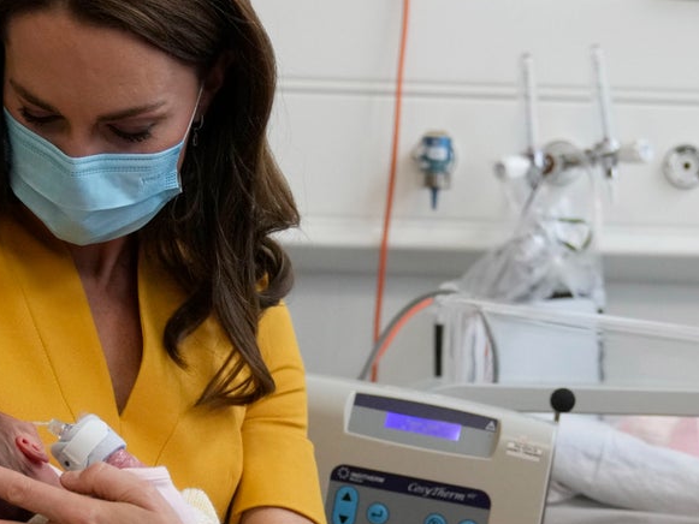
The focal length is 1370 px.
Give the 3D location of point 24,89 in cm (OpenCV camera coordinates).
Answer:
(-31, -16, 129)

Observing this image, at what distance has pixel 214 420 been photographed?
56.8 inches

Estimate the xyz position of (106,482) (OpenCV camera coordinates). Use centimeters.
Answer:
(-21, 19, 115)

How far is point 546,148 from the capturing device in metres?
2.48

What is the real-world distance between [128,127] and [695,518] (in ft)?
3.05

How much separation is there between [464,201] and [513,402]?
29.2 inches

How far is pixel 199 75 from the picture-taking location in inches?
55.0

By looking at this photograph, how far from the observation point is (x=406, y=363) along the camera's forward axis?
8.23 ft

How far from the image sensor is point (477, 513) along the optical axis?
1.64m

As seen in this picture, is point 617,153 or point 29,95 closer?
point 29,95

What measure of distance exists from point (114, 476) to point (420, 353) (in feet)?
4.57

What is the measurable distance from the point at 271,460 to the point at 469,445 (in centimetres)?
30

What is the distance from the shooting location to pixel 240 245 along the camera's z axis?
5.07ft

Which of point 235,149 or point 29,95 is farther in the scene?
point 235,149

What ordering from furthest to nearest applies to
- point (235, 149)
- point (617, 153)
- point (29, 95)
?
point (617, 153), point (235, 149), point (29, 95)

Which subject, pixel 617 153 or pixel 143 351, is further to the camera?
pixel 617 153

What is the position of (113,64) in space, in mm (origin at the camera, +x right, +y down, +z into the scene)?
(-218, -183, 1272)

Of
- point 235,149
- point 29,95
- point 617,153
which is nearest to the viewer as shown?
point 29,95

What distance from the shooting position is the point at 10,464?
1.13 meters

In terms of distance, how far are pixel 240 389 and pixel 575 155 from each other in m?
1.07

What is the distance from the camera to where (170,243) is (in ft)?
5.03

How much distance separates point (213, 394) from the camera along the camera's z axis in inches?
56.7

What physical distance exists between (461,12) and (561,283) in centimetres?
55
